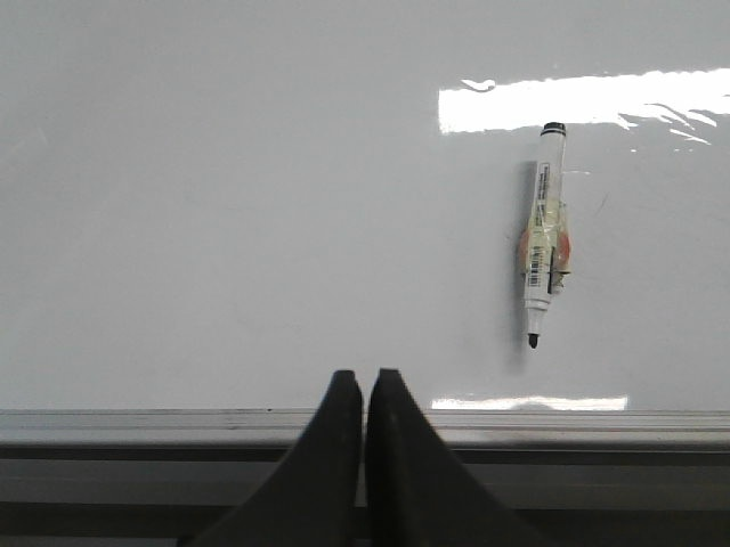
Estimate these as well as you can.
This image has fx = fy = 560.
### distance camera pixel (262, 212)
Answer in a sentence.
Relative to the camera, pixel (262, 212) sits at a depth of 361 millimeters.

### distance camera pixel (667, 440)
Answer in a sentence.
Relative to the camera, pixel (667, 440) sits at a depth of 309 millimeters.

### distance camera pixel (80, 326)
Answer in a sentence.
Relative to the camera, pixel (80, 326) sits at a depth of 339 millimeters.

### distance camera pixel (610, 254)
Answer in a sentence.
Relative to the camera, pixel (610, 254) sits at a depth of 344 millimeters.

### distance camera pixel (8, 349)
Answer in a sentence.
Relative to the camera, pixel (8, 349) sits at a depth of 336 millimeters.

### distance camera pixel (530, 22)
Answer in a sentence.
Relative to the camera, pixel (530, 22) sits at a depth of 405 millimeters.

